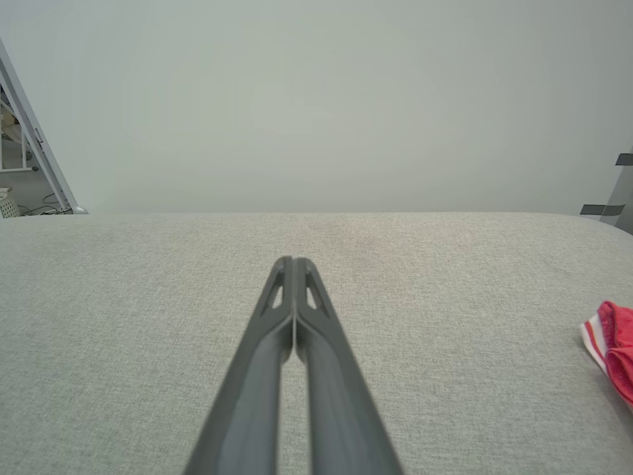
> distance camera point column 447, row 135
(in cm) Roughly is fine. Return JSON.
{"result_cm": 58}
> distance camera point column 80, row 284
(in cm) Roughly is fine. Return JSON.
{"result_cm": 33}
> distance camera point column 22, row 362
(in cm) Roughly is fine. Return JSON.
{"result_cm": 25}
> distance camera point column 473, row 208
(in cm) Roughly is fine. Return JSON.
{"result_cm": 64}
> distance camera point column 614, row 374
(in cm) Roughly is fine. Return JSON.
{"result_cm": 22}
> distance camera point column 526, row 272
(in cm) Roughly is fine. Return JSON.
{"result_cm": 34}
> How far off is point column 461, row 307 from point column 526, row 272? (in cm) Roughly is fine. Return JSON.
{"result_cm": 10}
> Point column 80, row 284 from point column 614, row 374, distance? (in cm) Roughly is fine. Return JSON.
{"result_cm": 47}
